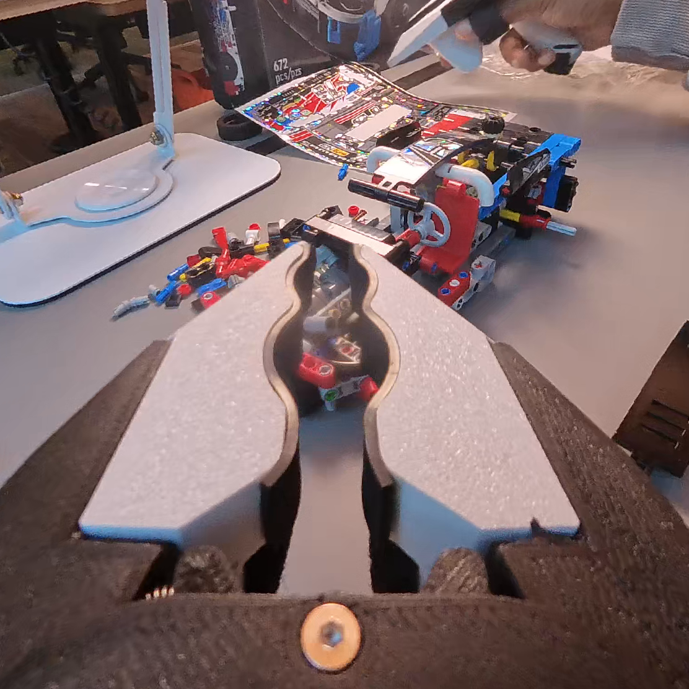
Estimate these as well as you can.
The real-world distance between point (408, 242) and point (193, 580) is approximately 18.7 cm.
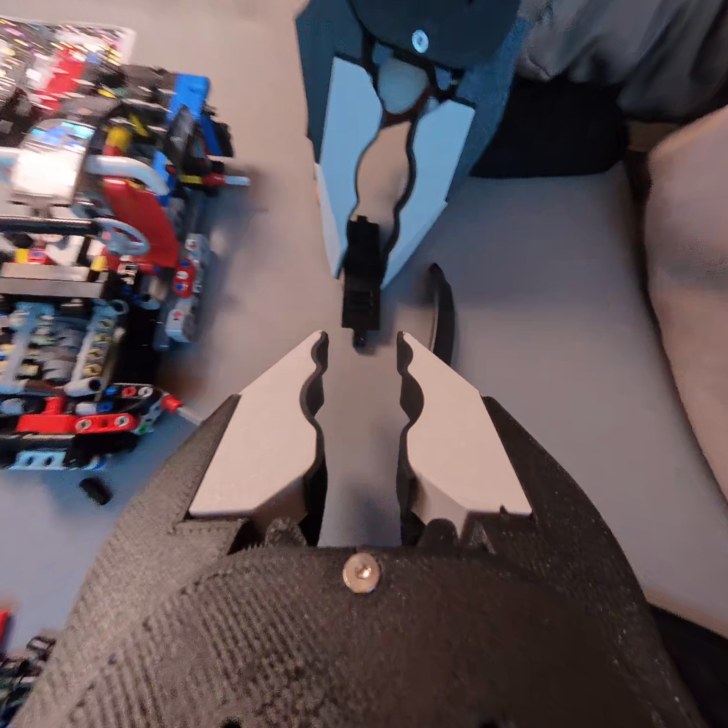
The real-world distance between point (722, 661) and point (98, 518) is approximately 29.9 cm.
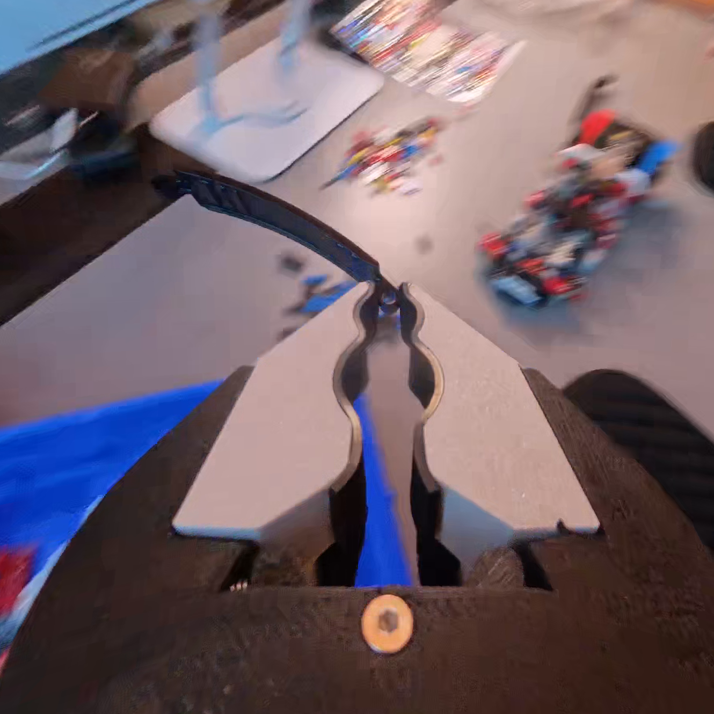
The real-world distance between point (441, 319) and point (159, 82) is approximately 56.6 cm.
